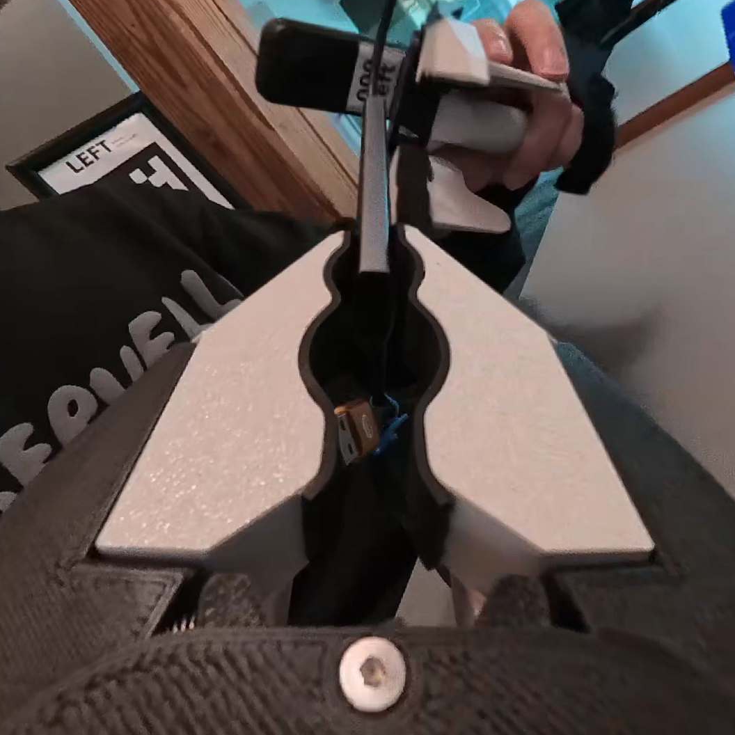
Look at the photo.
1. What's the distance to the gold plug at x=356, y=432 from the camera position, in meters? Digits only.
0.390
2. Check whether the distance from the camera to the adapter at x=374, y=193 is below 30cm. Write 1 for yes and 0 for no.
1
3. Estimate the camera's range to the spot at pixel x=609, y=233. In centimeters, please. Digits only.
49.7
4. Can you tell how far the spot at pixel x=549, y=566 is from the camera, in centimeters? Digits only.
6.7
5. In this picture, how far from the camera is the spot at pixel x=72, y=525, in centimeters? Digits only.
7.0
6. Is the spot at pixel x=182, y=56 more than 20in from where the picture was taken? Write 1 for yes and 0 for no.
1
